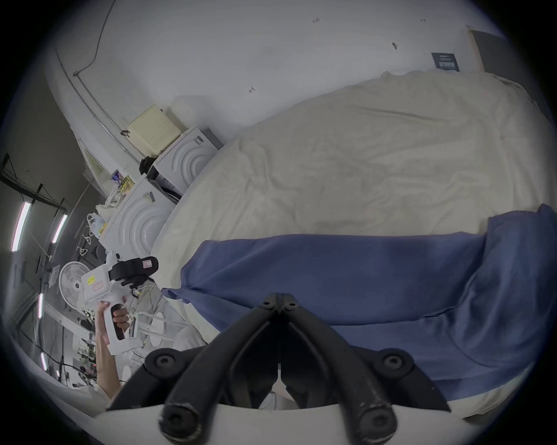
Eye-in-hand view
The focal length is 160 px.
depth of pixel <229, 98> Answer: 102.1 centimeters
depth of pixel <209, 120> Answer: 124.9 centimeters
depth of pixel <296, 203> Answer: 28.4 centimeters
depth of pixel <210, 85> Answer: 92.9 centimeters
depth of pixel <224, 169> Answer: 68.9 centimeters
depth of pixel <347, 311> Answer: 12.8 centimeters
